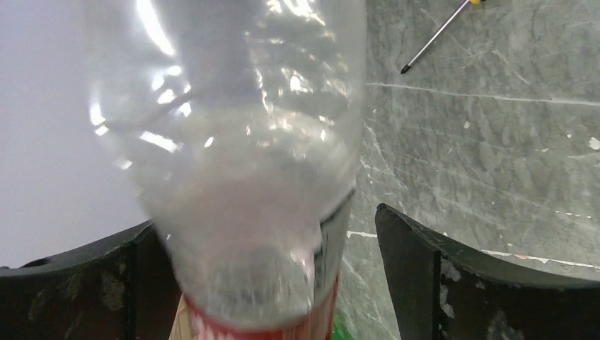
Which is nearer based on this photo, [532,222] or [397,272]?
[397,272]

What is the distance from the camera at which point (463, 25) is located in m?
0.290

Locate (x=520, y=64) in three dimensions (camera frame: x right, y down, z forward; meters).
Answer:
(0.181, -0.088, 0.247)

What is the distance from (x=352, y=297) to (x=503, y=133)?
0.296m

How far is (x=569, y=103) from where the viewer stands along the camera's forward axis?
0.220m

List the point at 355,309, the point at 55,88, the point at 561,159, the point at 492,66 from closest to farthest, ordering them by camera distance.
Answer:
the point at 561,159
the point at 492,66
the point at 355,309
the point at 55,88

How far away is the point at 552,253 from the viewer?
22.9 cm

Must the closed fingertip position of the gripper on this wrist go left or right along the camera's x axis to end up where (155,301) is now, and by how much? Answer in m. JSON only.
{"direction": "left", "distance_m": 0.044}

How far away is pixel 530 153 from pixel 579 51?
0.252 ft

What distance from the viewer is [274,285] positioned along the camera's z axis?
0.318ft

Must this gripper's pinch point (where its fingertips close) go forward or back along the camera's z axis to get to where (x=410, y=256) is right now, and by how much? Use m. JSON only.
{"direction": "back", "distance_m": 0.047}

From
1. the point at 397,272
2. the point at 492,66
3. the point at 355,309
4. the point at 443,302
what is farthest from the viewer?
the point at 355,309

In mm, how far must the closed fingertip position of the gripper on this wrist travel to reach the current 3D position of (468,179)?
215

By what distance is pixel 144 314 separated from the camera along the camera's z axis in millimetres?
97

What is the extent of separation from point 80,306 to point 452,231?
310mm

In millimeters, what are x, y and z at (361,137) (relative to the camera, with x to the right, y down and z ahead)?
(86, -47, 421)

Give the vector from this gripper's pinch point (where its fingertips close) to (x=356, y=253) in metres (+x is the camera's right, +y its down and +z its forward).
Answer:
(0.087, 0.097, 0.283)

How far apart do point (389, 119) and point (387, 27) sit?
0.116 meters

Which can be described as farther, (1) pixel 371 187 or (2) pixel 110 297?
(1) pixel 371 187

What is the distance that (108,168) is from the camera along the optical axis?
57.1cm

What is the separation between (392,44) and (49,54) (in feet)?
1.933

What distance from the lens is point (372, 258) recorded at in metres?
0.403

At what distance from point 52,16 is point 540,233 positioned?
2.558 ft

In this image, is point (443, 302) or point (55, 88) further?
point (55, 88)

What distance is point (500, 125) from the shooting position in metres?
0.261

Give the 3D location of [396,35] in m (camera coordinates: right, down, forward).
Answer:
(0.117, -0.163, 0.364)

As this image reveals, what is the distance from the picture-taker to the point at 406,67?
34.6cm
